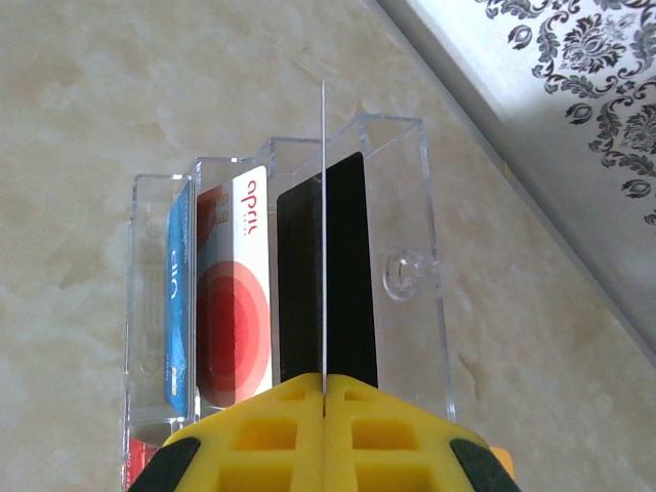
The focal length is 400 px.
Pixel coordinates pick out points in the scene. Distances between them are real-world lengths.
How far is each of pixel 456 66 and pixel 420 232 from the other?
0.129 m

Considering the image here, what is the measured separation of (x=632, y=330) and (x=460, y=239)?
0.159 metres

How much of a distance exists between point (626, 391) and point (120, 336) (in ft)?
1.038

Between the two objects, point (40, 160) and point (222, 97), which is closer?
point (40, 160)

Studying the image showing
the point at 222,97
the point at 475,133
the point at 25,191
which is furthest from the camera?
the point at 475,133

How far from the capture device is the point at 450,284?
0.798ft

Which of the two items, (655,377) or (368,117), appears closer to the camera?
(368,117)

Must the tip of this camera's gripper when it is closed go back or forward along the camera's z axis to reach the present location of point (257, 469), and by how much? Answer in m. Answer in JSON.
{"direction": "back", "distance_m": 0.036}

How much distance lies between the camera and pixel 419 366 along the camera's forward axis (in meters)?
0.222

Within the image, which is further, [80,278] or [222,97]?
[222,97]

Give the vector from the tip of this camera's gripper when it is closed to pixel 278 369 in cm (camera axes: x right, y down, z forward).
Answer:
(-1.5, 0.5, 3.7)

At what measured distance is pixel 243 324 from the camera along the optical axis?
0.141 m

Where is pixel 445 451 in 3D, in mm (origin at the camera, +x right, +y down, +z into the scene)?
(19, 30, 60)

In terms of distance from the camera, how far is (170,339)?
0.547ft

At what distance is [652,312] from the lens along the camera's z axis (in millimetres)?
292

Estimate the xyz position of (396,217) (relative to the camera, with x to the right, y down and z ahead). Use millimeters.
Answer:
(44, -19, 240)

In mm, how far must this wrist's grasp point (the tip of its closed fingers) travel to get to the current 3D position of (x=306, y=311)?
35

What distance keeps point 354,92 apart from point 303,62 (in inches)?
1.39

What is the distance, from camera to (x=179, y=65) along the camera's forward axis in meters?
0.217

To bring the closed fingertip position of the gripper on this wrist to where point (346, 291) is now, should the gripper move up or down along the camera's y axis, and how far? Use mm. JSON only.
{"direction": "up", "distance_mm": 22}

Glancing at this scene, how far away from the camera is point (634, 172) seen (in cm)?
24.4

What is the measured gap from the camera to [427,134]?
261 mm

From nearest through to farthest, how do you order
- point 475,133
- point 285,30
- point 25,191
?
point 25,191 → point 285,30 → point 475,133

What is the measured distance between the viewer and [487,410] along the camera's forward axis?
23.4 centimetres

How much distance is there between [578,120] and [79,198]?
0.286 metres

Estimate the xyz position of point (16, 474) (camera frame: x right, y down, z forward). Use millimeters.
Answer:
(-122, 90, 161)

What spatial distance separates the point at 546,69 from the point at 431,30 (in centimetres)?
8.2
